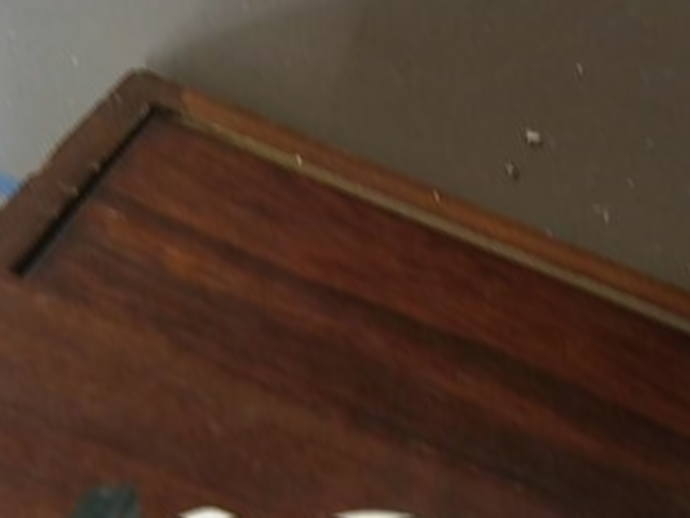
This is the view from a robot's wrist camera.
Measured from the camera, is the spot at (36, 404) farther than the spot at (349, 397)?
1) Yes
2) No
2
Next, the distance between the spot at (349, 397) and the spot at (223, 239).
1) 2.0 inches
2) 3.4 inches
1
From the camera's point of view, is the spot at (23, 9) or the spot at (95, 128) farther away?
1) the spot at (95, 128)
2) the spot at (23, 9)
2
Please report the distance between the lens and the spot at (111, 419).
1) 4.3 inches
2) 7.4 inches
2
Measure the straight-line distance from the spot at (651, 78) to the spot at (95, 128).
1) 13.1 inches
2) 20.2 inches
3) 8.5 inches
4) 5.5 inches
4
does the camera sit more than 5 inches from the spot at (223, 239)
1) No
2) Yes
2
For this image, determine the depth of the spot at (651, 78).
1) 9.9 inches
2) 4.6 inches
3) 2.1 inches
1
